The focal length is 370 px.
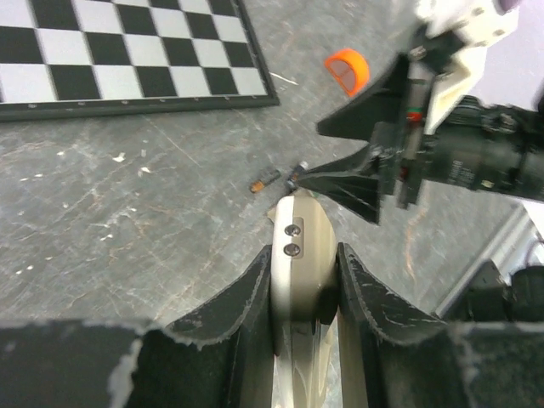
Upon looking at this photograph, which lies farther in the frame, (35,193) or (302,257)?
(35,193)

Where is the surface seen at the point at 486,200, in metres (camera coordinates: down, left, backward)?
(-0.007, -0.399, -0.642)

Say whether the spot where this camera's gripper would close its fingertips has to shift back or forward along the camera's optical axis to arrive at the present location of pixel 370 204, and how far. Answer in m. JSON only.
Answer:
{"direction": "forward", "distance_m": 0.129}

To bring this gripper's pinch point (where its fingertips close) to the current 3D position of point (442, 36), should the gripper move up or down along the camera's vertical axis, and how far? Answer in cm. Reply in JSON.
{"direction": "up", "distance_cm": 9.6}

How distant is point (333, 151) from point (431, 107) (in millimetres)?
297

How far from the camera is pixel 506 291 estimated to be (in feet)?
1.58

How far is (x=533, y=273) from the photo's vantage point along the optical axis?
1.406 feet

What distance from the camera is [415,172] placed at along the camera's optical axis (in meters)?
0.23

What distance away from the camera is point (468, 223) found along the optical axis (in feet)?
1.95

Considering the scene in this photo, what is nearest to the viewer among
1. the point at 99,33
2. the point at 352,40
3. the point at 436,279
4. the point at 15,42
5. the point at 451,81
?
the point at 451,81

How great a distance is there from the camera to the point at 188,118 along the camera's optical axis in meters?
0.41

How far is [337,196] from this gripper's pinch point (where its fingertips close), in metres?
0.15

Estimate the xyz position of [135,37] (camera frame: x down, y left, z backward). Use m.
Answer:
(-0.168, 0.136, -0.386)

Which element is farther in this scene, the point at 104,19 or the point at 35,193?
the point at 104,19

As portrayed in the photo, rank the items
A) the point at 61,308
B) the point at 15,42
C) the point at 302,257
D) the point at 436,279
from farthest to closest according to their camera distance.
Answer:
the point at 436,279, the point at 15,42, the point at 61,308, the point at 302,257

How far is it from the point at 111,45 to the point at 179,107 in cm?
8.3

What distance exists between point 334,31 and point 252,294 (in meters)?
0.58

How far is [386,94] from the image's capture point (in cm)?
26.8

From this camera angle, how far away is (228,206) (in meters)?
0.40

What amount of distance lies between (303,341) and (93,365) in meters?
0.09

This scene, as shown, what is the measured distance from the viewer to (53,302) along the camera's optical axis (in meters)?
0.31

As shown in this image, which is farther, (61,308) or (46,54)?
(46,54)

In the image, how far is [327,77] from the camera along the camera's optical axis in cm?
53.5

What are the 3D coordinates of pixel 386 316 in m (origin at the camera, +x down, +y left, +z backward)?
(0.024, -0.024, -0.076)

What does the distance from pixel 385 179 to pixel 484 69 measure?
58.2 cm

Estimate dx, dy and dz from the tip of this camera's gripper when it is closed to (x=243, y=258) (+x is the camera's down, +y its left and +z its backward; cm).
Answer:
(3.8, 4.3, -24.2)
